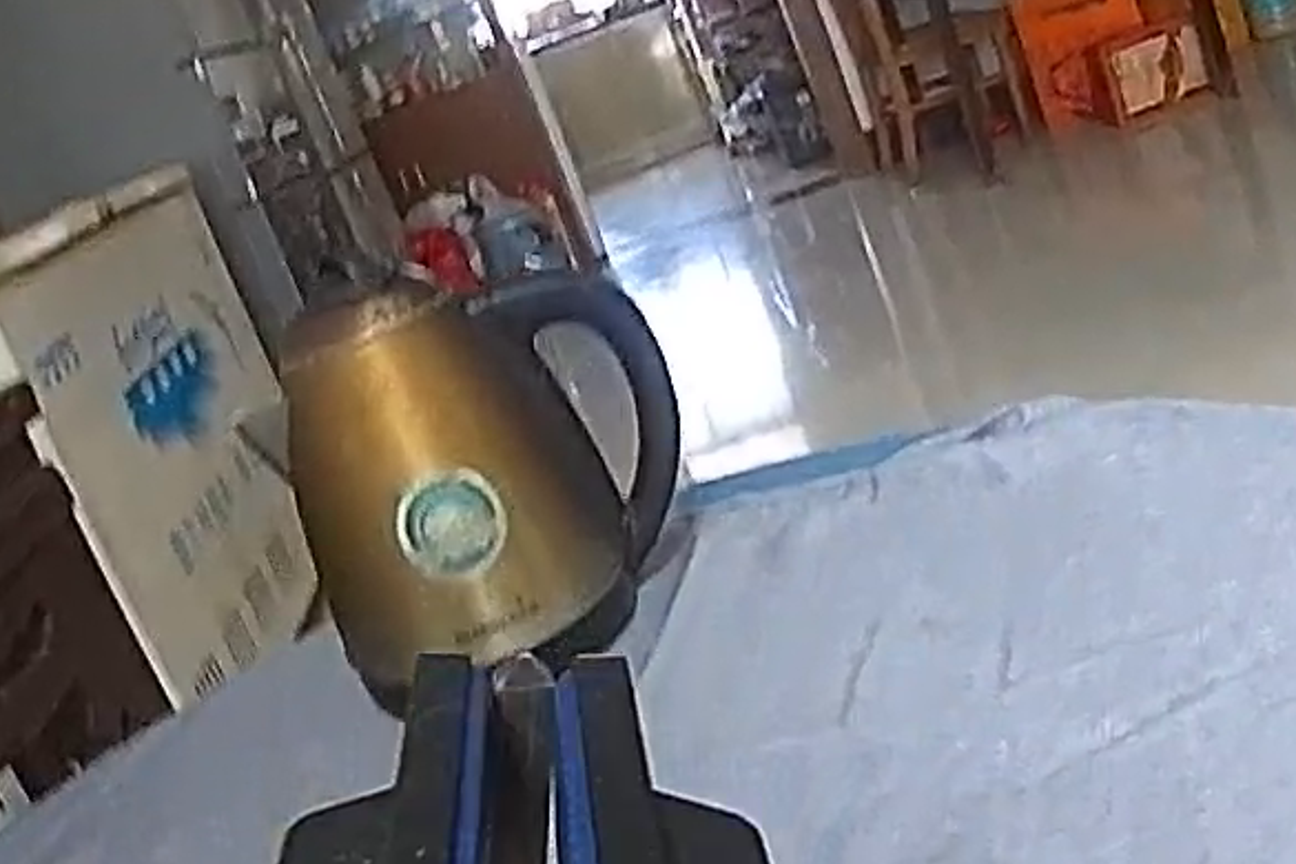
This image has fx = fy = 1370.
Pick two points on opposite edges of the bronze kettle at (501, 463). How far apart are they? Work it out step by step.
Real span: about 20.2 cm
Endpoints: (301, 518), (679, 415)
Apparent span = sqrt((679 - 301)^2 + (518 - 415)^2) = 392 px
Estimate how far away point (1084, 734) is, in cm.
44.1
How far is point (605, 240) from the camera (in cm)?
455.2
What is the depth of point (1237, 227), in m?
2.554
